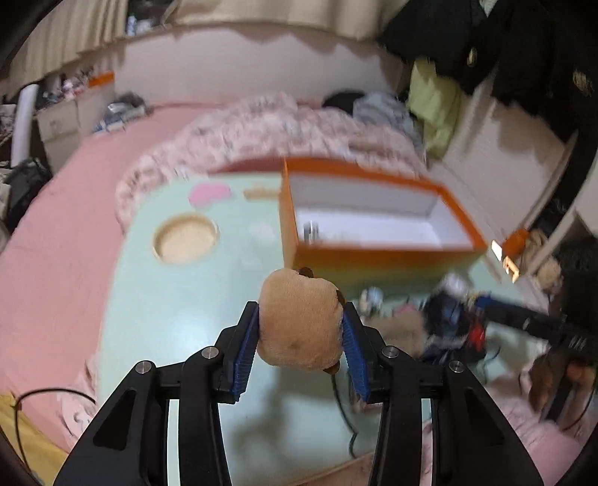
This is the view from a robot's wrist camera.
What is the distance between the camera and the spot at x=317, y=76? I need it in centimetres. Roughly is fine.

108 cm

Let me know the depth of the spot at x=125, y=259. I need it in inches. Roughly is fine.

8 in

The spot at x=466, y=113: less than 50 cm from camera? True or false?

false

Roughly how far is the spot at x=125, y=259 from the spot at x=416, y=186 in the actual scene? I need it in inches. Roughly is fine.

15 in

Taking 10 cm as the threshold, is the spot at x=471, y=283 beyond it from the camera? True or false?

true

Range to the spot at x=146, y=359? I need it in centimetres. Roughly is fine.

15 cm

